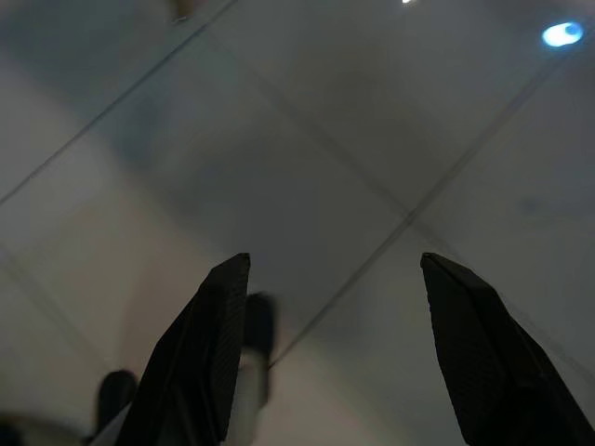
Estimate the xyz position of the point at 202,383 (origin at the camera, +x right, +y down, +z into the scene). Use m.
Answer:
(-0.017, 0.030, 0.068)

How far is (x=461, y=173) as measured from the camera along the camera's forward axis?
70.7 centimetres

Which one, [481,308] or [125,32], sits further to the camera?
[125,32]

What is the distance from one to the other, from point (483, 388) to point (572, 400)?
0.015m

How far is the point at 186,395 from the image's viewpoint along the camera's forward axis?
6.7 centimetres

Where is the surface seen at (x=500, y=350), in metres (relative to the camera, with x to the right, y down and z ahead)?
(0.039, 0.026, 0.072)

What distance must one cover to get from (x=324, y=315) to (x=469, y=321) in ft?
1.783

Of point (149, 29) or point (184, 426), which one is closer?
point (184, 426)

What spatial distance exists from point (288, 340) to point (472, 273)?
0.546 meters

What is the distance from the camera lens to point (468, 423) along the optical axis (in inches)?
3.17

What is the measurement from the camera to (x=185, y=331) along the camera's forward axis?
0.076 m

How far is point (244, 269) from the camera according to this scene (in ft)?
0.325

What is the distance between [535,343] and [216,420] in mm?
65

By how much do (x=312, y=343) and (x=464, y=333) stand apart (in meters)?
0.547

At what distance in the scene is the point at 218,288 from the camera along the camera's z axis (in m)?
0.086

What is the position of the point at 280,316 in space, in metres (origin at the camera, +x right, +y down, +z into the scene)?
(-0.029, 0.159, 0.610)

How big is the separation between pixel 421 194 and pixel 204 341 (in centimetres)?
65.3

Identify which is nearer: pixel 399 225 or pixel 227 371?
pixel 227 371

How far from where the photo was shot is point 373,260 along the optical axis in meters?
0.627

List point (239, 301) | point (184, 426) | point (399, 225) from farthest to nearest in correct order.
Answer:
point (399, 225) > point (239, 301) > point (184, 426)

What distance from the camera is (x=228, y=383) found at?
84mm

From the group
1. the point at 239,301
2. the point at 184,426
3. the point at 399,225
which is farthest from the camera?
the point at 399,225

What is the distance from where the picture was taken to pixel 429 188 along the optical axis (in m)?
0.684
